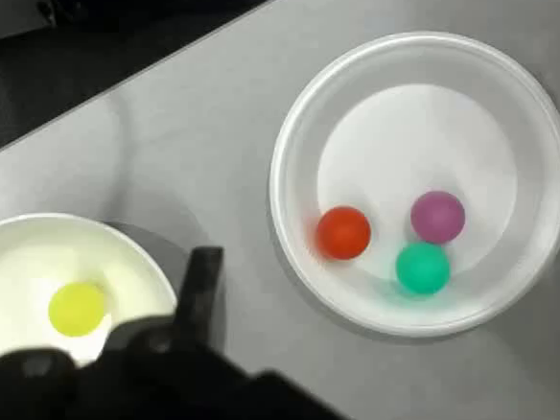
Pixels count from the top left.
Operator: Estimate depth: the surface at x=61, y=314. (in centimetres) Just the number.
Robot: 49.7
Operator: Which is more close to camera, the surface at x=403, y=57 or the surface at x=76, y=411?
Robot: surface at x=76, y=411
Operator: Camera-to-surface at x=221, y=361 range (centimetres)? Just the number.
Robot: 11.2
